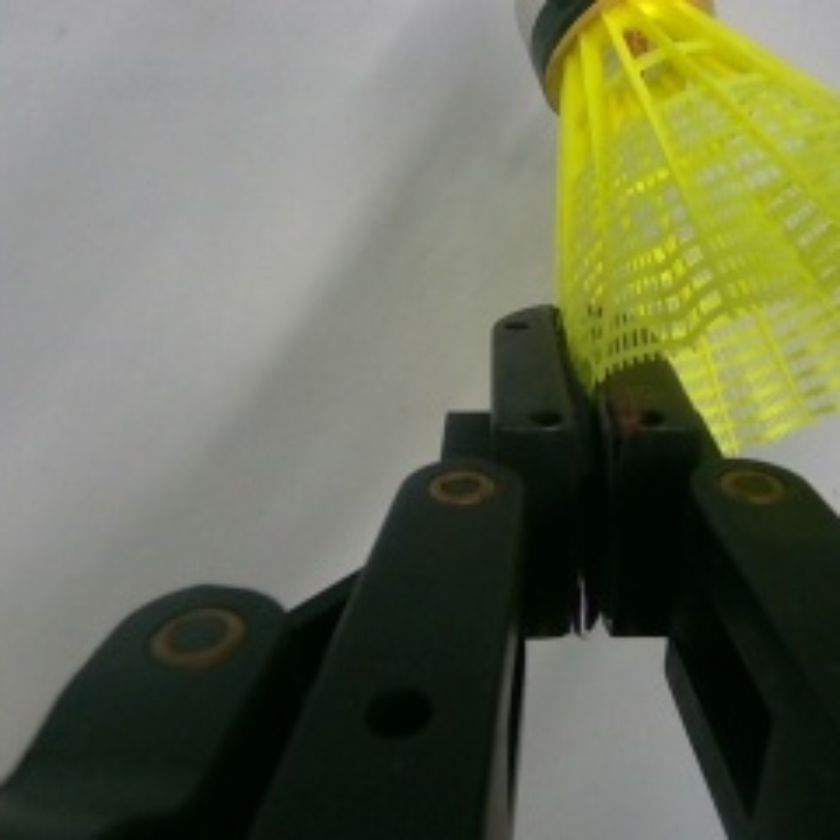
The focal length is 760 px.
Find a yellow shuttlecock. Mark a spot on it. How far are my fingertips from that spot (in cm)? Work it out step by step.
Where the fingertips would meet: pixel (559, 387), depth ≈ 10.8 cm
Yellow shuttlecock: pixel (789, 253), depth ≈ 9.9 cm
Forward = object depth − fingertip depth = 9.9 − 10.8 = -0.9 cm
Right of the fingertips ≈ 3.0 cm
Down from the fingertips ≈ -1.7 cm
Distance = √(forward² + right² + down²) = √((-0.9)² + 3.0² + (-1.7)²) = 3.6 cm
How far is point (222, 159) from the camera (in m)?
0.132
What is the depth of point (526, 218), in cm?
14.8
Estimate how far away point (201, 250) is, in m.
0.131
